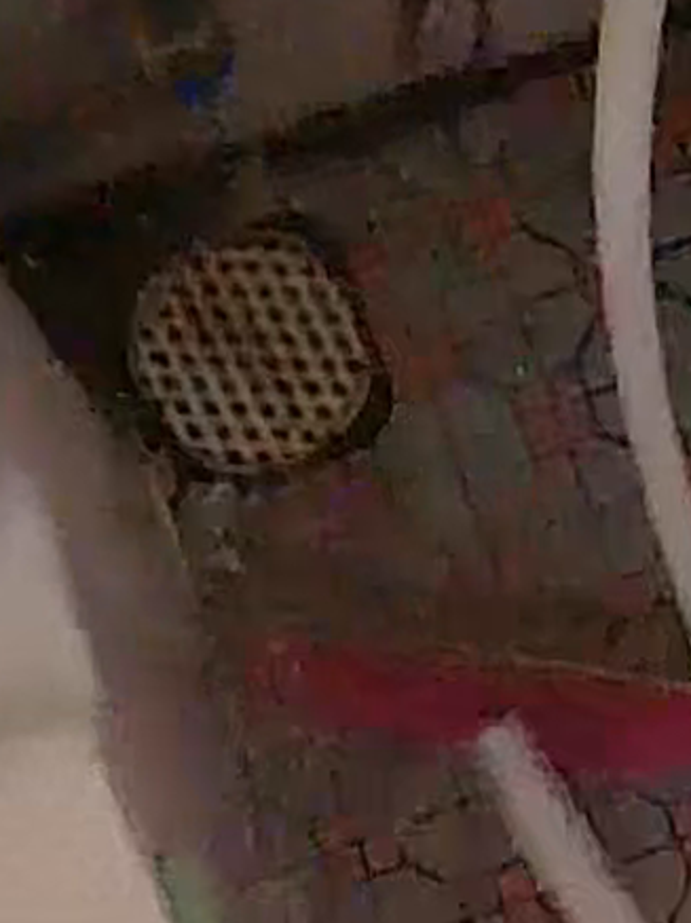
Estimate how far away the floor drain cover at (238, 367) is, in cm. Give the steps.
Endpoints: (204, 243), (297, 467)
Real span ~ 13.8 cm
Apparent span = sqrt((297 - 204)**2 + (467 - 243)**2) = 243 px
Focal length ~ 1650 px
Depth = focal length * real span / apparent span = 1650 * 13.8 / 243 = 93.7 cm
